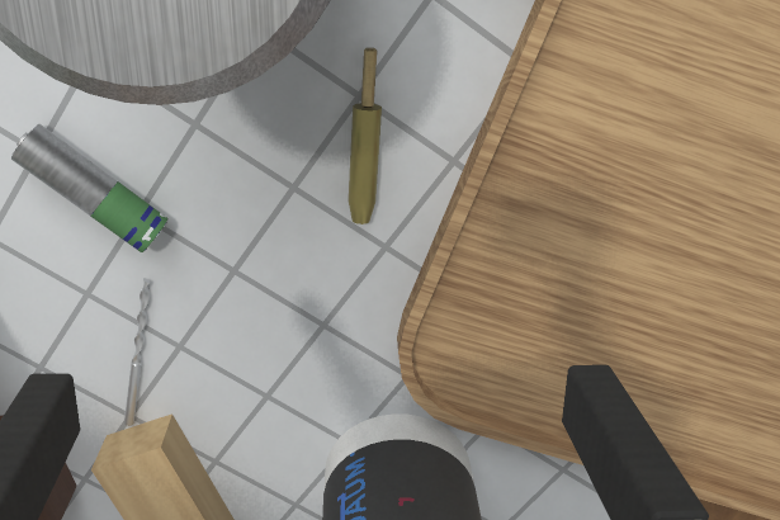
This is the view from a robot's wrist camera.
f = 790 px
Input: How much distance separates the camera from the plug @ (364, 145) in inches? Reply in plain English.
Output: The plug @ (364, 145) sits about 9.7in away.
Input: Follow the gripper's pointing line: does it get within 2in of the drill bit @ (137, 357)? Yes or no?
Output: no
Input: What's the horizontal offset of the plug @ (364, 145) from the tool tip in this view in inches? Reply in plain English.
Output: 0.5in right, roughly.
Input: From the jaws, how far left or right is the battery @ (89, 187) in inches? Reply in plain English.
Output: Approximately 2.9in left.
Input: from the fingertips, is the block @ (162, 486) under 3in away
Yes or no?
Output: no
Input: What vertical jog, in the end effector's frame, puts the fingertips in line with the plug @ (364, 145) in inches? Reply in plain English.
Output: Offset is 0.3in up.
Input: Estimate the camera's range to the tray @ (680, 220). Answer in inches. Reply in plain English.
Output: 10.3in.
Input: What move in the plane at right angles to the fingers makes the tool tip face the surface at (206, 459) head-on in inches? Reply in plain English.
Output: The move is 1.8in left and 4.8in down.
